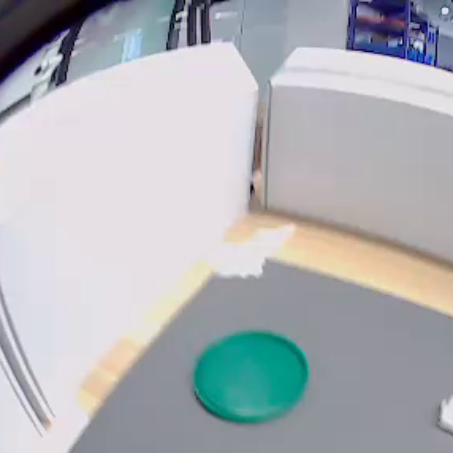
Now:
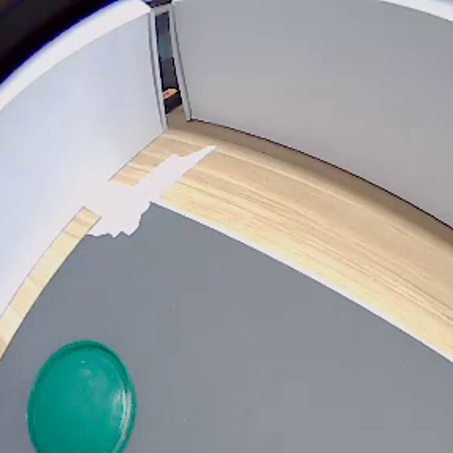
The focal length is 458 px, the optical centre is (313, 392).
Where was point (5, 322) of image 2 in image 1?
[133, 332]
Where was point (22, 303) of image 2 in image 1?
[158, 316]
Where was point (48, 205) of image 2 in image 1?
[179, 239]
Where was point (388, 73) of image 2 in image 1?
[427, 160]
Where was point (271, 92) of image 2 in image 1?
[342, 179]
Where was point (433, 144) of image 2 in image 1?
out of view
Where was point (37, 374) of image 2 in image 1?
[196, 359]
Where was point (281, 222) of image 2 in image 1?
[366, 269]
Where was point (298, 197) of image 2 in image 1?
[370, 255]
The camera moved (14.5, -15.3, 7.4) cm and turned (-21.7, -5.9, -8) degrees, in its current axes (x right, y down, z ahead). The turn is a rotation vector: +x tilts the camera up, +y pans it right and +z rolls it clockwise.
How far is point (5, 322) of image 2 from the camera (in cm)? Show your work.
In image 1: (133, 332)
Lens distortion: too large to triangulate
Depth by eye ≈ 25.8 cm
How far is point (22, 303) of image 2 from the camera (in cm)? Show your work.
In image 1: (158, 316)
Lens distortion: too large to triangulate
Depth by eye ≈ 26.2 cm
